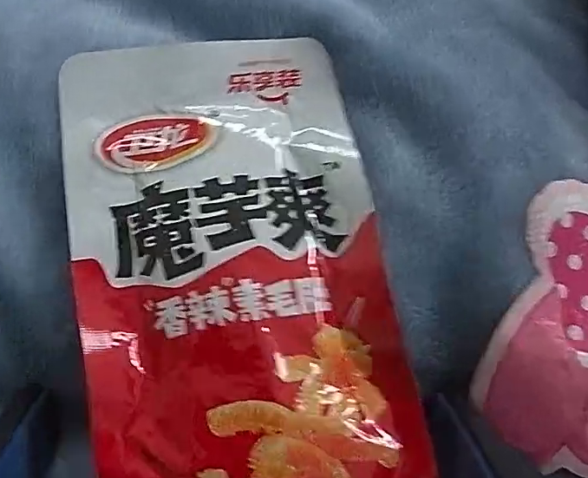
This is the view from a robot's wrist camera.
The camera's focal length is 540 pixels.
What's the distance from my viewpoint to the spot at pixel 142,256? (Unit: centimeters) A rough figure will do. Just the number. 10
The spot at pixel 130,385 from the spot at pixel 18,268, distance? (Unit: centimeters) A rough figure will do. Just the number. 3
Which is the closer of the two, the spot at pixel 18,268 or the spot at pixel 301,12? spot at pixel 18,268
